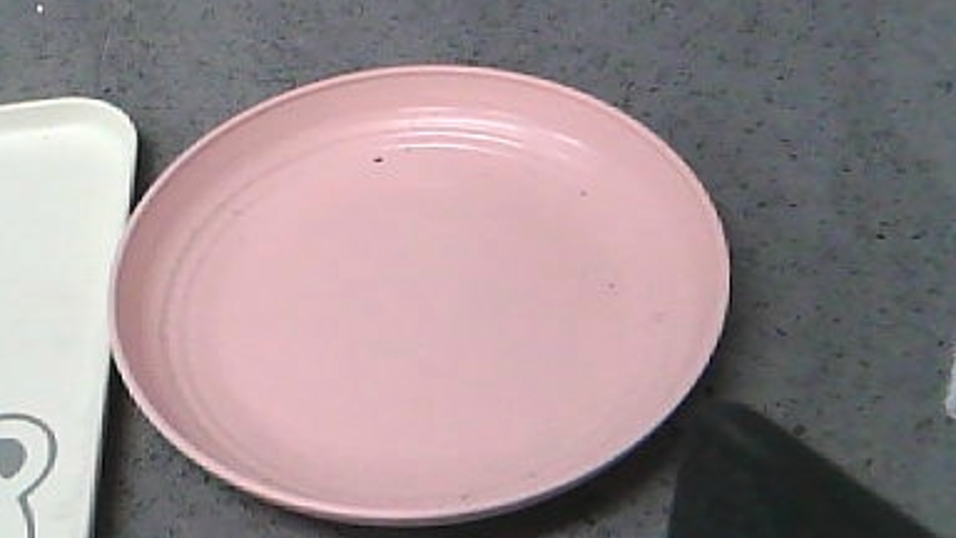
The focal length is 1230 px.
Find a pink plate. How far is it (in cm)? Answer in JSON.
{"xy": [417, 292], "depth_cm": 42.0}
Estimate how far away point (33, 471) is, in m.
0.387
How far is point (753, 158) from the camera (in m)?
0.459
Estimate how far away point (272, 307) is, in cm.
42.3
